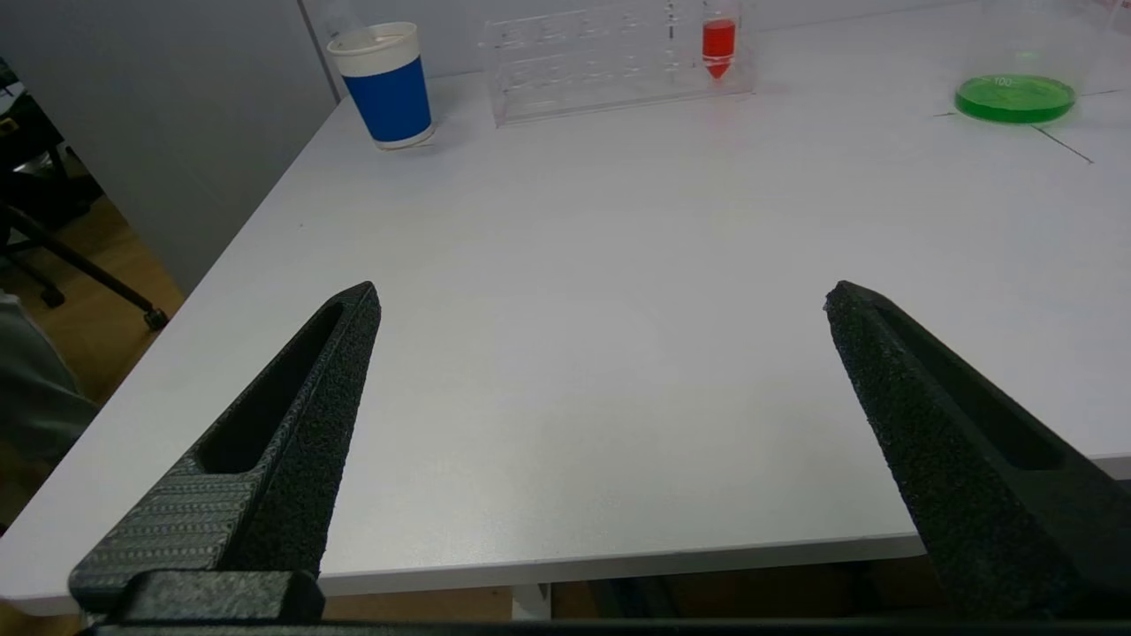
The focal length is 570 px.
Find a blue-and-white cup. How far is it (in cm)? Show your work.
Location: (375, 51)
Edge pixels: (351, 93), (424, 80)
Apparent size = √((424 - 351)² + (93 - 80)²) = 74 px
Actual size ≈ 6.4 cm
Depth = focal length × actual size / apparent size = 570 × 6.4 / 74 = 49.3 cm
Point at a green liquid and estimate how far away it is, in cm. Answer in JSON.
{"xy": [999, 98], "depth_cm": 41.0}
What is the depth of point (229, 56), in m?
0.705
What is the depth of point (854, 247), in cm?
33.0
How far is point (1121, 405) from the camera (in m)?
0.230
